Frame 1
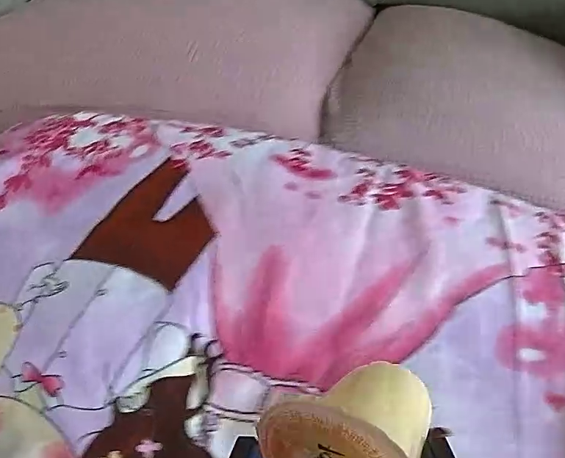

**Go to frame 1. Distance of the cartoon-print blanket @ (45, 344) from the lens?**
225 millimetres

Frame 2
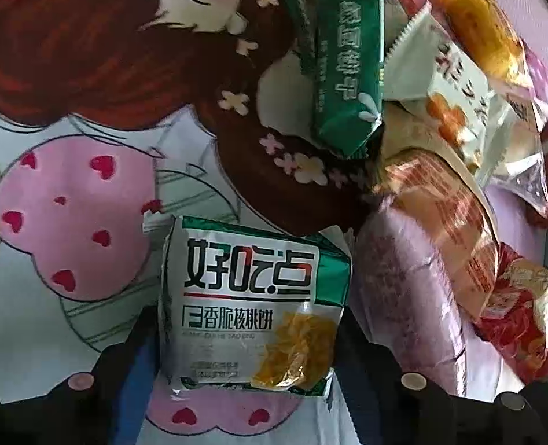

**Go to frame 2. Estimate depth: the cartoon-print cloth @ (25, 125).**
105 millimetres

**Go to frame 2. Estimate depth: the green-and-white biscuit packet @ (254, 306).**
104 millimetres

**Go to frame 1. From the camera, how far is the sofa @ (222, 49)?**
533 millimetres

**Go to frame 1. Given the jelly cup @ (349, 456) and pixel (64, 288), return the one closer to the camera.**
the jelly cup @ (349, 456)

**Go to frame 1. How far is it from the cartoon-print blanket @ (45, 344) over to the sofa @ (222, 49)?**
423 millimetres

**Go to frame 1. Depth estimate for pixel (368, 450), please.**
90 millimetres

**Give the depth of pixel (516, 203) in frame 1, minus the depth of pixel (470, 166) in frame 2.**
183 millimetres

